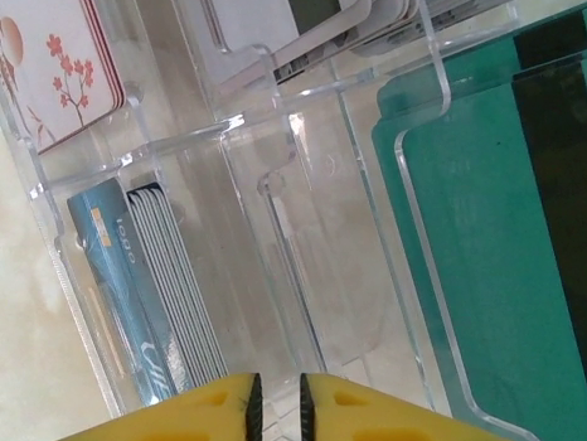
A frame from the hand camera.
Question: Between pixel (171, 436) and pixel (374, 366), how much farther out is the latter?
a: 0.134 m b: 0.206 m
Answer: a

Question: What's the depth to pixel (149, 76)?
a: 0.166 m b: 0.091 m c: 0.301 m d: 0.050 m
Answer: a

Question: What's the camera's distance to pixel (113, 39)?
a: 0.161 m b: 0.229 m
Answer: a

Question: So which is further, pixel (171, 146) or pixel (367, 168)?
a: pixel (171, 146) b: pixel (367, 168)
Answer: b

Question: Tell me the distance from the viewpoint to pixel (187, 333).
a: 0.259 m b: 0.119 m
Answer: b

